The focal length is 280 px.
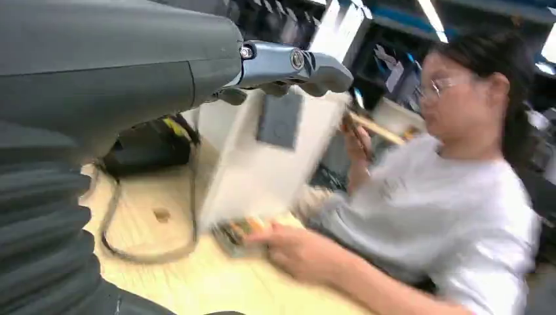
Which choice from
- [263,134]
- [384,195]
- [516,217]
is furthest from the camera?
[384,195]

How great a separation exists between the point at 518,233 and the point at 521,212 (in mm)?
51

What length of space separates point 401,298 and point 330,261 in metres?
0.11

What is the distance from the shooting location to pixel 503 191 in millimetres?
513

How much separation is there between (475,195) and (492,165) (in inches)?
3.34

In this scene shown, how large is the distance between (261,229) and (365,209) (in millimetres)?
353

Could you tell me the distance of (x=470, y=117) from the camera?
1.831ft

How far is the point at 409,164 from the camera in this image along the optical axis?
2.246 ft

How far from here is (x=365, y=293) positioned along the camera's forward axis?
401 millimetres

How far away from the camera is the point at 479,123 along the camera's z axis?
55.8 centimetres

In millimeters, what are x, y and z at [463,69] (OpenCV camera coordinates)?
(354, -175, 545)

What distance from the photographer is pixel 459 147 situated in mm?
595

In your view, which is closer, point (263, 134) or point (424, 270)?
point (263, 134)

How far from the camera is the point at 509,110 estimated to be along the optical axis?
554 mm

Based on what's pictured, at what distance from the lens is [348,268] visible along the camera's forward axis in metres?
0.41

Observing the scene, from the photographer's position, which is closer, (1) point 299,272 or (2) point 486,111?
(1) point 299,272

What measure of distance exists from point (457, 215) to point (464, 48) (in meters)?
0.33

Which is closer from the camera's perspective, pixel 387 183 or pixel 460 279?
pixel 460 279

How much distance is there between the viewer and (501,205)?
0.49 metres

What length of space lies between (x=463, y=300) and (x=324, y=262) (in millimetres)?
208

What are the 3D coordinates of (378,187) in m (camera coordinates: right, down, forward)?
(0.243, 0.072, 0.712)

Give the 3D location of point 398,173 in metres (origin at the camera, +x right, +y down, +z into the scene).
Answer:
(0.286, 0.036, 0.690)

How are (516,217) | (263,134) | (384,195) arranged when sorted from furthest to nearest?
(384,195), (516,217), (263,134)
